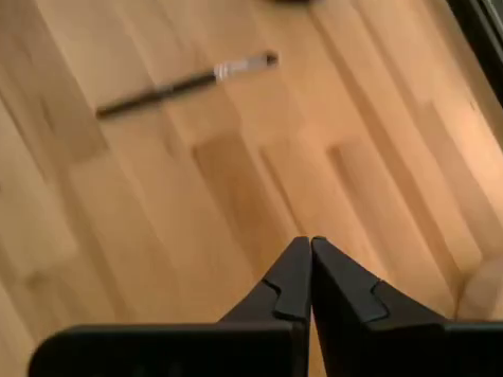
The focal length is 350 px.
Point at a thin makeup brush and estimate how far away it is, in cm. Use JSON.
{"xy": [227, 69], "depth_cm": 25.2}
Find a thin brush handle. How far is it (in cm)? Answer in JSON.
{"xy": [154, 95], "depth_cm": 23.6}
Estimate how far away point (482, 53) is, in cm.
31.6
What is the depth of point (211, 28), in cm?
25.3
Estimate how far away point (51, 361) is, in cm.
3.6
